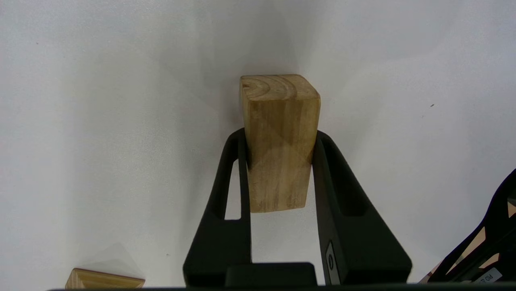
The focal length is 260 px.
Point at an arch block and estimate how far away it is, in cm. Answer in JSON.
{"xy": [280, 141], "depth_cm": 10.2}
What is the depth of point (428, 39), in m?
0.13
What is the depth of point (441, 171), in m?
0.18
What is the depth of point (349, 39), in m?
0.12
